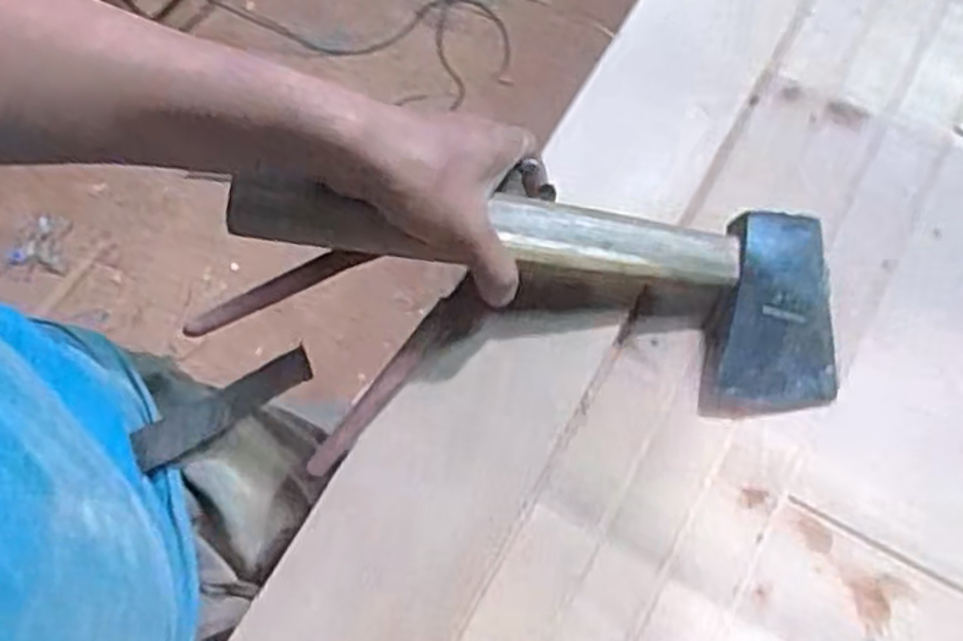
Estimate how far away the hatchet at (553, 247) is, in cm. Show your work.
Opposite edges: (228, 232), (830, 274)
Physical size ≈ 34.0 cm
Apparent size = √((830 - 228)² + (274 - 232)²) = 603 px
Focal length ≈ 890 px
Distance from the camera = focal length × physical size / apparent size = 890 × 34.0 / 603 = 50.2 cm
